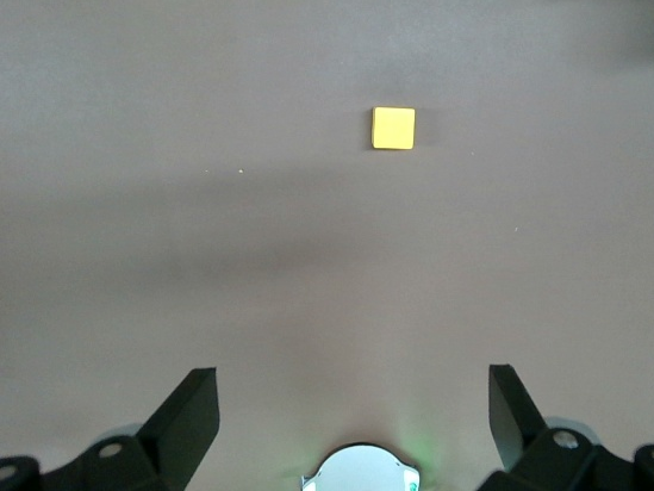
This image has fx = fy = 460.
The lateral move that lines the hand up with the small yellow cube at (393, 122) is 2.7cm right.
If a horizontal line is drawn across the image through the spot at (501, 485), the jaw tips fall above it.
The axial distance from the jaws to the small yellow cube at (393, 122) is 42.6cm.
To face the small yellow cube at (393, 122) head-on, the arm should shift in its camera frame up.
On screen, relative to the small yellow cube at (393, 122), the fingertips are lower.
